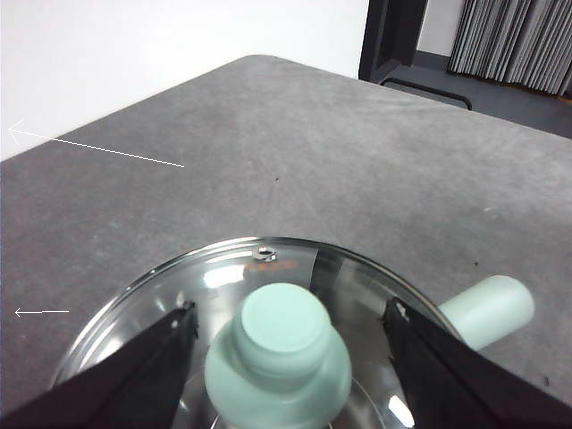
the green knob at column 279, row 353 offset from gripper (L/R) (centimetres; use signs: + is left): +0.5
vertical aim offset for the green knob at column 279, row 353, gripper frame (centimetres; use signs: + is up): -0.7
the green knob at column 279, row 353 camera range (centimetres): 11.6
